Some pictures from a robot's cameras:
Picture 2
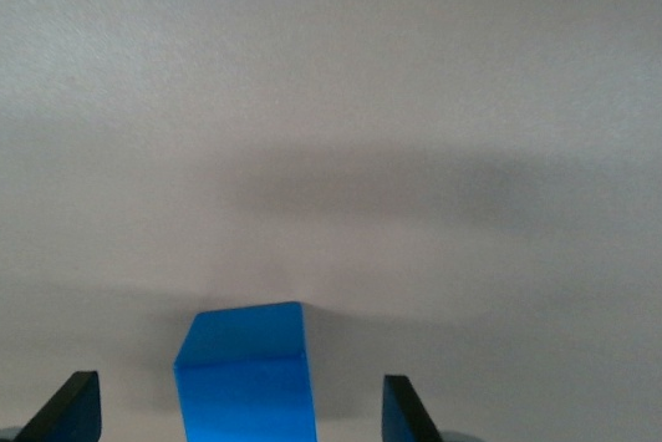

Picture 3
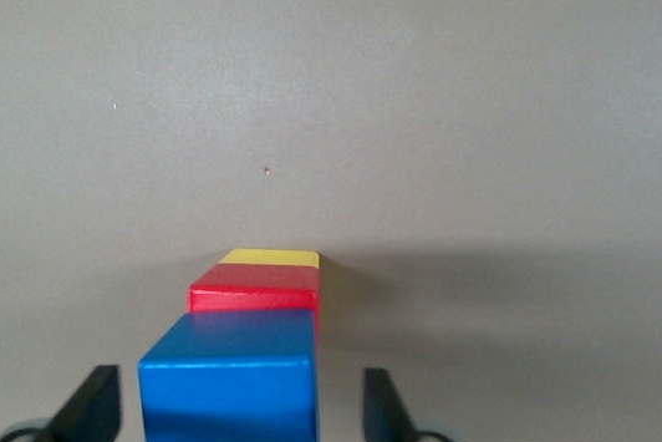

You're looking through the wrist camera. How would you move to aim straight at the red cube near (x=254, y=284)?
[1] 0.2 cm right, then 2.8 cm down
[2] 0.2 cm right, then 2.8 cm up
[2]
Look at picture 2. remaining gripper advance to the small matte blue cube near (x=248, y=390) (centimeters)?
1.2 cm
